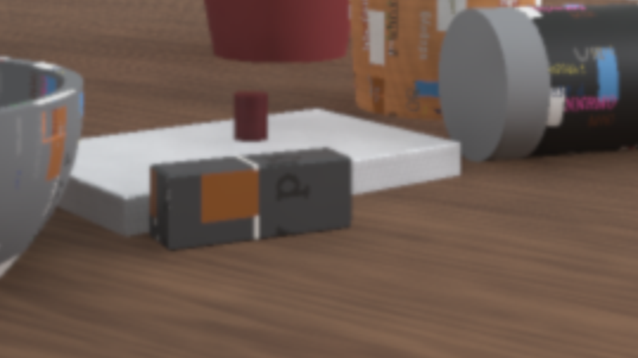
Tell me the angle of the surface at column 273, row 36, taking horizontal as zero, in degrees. ~80°
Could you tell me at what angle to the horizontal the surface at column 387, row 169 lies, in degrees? ~89°
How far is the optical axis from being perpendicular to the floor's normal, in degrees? ~13°
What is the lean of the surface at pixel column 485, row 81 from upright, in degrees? ~0°
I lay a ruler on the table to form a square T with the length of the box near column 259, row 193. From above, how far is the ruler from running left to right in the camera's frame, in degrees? ~64°
